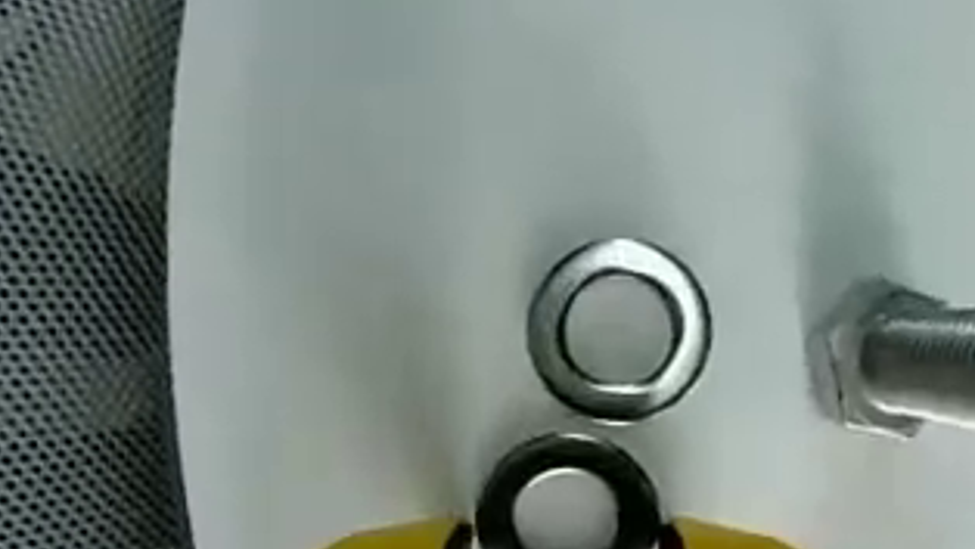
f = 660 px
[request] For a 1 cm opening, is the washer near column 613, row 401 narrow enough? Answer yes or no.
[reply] No
